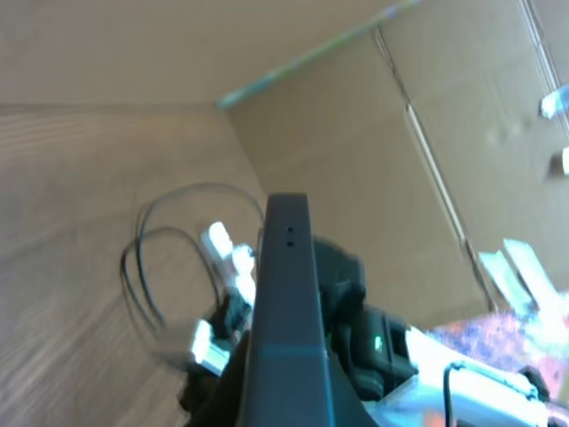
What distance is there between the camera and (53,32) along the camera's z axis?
0.38 metres

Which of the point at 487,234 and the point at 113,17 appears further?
the point at 487,234

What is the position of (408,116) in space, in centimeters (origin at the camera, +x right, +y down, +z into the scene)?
(31.0, -24.2, 95.7)

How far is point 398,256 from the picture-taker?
3.458ft

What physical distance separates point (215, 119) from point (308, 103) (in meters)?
0.25

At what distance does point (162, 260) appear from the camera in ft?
2.00

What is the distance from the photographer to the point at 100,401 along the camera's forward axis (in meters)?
0.42

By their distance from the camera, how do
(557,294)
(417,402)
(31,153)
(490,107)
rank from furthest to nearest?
(557,294)
(490,107)
(31,153)
(417,402)

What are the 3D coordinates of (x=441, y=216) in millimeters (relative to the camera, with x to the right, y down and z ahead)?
(410, 8, 998)

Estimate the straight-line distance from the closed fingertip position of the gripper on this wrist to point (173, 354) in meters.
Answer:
0.19

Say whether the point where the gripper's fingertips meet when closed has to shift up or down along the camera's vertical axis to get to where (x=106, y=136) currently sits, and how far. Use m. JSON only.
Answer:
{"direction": "up", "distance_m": 0.153}

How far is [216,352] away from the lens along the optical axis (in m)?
0.26

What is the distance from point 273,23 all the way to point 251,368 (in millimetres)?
663

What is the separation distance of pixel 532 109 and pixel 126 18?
2.908ft

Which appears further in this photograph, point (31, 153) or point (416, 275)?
point (416, 275)

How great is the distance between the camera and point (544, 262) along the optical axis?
3.159 feet

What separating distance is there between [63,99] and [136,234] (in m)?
0.21

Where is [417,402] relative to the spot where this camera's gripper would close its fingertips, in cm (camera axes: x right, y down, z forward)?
(13.4, 15.6, 28.7)

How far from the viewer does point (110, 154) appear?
597mm

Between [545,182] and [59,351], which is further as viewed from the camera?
[545,182]

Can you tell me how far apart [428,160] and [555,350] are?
621 millimetres

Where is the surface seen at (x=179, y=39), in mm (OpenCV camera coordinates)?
(-144, -239, 529)

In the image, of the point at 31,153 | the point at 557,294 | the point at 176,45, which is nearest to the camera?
the point at 31,153

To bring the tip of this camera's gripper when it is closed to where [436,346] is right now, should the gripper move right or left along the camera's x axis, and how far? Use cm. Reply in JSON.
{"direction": "right", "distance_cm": 16.0}

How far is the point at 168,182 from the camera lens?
0.71 m

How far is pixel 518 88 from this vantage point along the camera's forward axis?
0.88 m

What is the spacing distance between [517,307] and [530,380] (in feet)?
2.19
